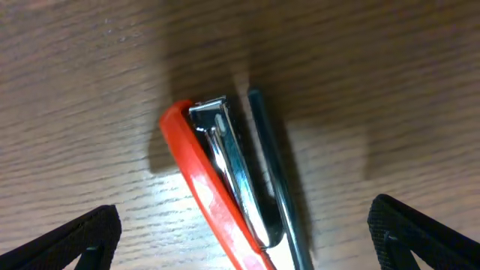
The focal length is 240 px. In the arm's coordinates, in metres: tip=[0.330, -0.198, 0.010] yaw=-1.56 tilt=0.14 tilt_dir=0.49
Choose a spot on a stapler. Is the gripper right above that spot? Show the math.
Stapler: pixel (199, 128)
Spot straight below the gripper: (237, 221)
Offset right in the picture ~ -0.015 m
Offset up in the picture ~ 0.036 m
Picture right, in the arm's axes = (cos(yaw), sin(yaw)) = (cos(-1.56), sin(-1.56)) = (0.011, -1.000)
Picture up, in the arm's axes = (-sin(yaw), cos(yaw)) = (1.000, 0.011)
Move = offset right * picture right + offset up * picture up = -0.015 * (0.011, -1.000) + 0.036 * (1.000, 0.011) = (0.036, 0.015) m
Goal = tip + move = (0.330, -0.198) + (0.036, 0.015) = (0.366, -0.183) m
Distance to move = sqrt(0.036**2 + 0.015**2) = 0.039 m
Lined up (within 0.02 m)? 0.039 >= 0.02, so no
